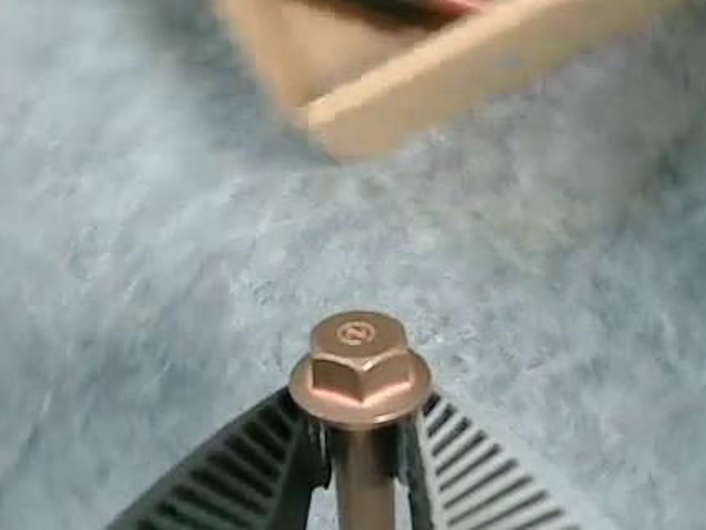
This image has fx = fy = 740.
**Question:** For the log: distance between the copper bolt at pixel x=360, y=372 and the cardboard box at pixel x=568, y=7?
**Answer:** About 0.095 m.

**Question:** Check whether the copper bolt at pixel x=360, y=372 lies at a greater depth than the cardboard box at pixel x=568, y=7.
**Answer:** no

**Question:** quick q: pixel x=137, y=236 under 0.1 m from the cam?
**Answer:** no

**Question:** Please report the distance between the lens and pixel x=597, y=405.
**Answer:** 0.196 m or so.

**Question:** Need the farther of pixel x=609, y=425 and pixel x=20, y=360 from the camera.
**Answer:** Pixel x=20, y=360 is the more distant one.

